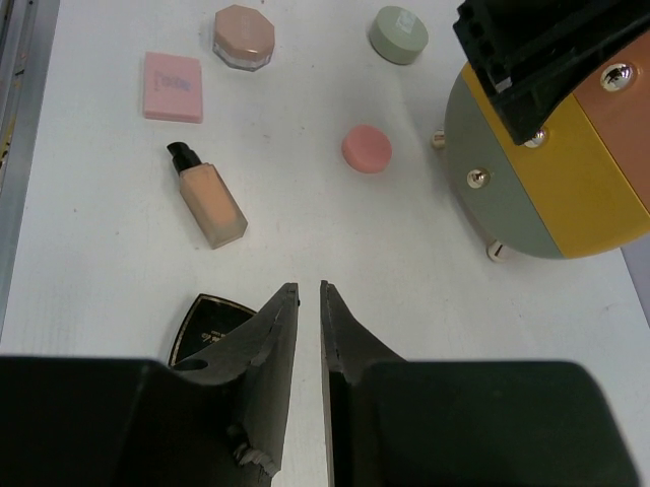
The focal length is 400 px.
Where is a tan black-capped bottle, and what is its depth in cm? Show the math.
Location: (221, 222)
Opposite edges: (176, 142), (232, 239)
Size in the image = √((232 - 176)² + (239 - 142)²) = 112 px
Actual size ≈ 10.1 cm
Depth = focal length × actual size / size in the image = 400 × 10.1 / 112 = 36.1 cm
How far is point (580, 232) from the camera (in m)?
0.341
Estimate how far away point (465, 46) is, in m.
0.255
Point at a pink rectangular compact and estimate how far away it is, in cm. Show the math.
Location: (173, 76)
Opposite edges: (144, 86), (202, 88)
Size in the image = √((202 - 144)² + (88 - 86)²) = 58 px
Actual size ≈ 5.4 cm
Depth = focal length × actual size / size in the image = 400 × 5.4 / 58 = 37.2 cm
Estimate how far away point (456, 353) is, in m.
0.403
